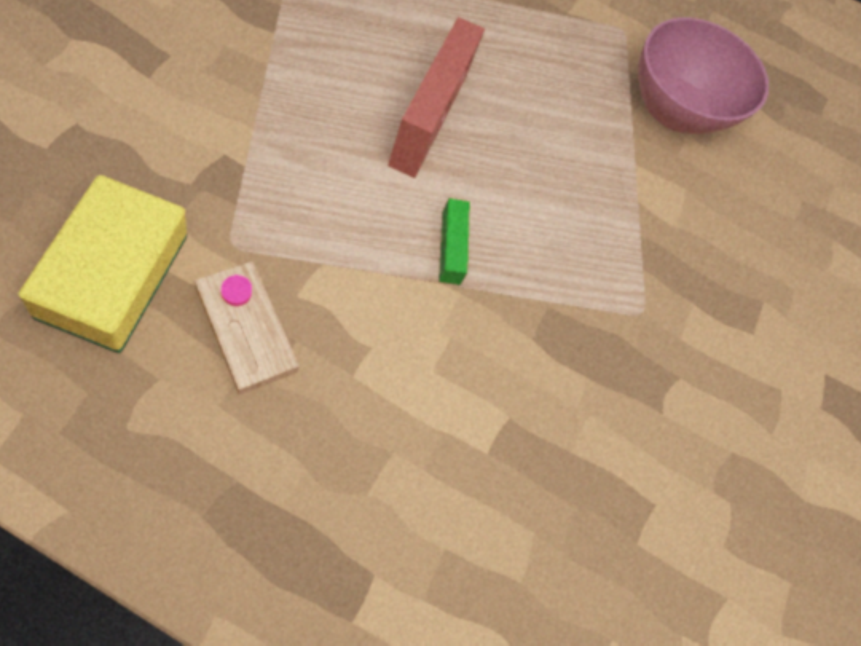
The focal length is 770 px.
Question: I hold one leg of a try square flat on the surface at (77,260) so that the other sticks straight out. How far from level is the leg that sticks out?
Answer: roughly 90 deg

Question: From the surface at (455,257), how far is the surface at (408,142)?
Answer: roughly 9.0 centimeters

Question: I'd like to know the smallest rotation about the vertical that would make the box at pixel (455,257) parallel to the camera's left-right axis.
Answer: roughly 87 deg

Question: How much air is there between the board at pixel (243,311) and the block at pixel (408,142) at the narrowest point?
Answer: roughly 13.4 centimeters

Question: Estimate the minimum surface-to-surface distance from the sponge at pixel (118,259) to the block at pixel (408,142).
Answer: roughly 15.9 centimeters

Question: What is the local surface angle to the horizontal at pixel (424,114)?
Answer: roughly 0 deg

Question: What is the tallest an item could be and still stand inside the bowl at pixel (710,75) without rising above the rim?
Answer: roughly 4.6 centimeters

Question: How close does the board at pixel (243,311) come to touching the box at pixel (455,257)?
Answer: roughly 11.8 centimeters

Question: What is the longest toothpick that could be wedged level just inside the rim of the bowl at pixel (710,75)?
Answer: roughly 10.2 centimeters

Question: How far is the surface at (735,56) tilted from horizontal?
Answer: roughly 75 deg

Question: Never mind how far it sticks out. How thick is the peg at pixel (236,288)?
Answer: roughly 2.0 centimeters

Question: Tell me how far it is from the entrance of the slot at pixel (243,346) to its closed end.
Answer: roughly 0.3 centimeters

